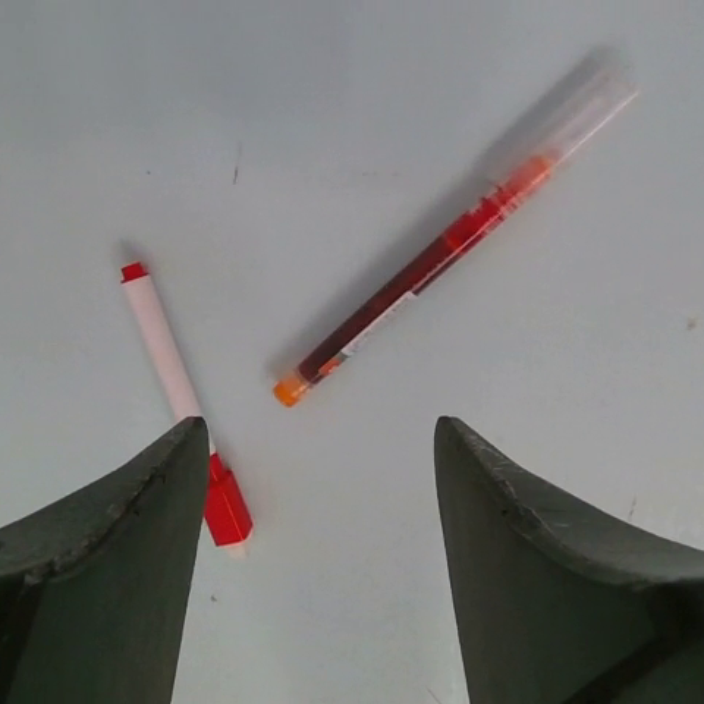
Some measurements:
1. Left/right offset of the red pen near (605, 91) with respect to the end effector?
right by 0.08 m
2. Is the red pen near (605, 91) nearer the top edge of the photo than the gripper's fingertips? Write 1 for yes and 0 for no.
1
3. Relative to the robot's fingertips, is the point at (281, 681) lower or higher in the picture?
lower
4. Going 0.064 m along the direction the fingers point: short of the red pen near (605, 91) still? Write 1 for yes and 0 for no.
1
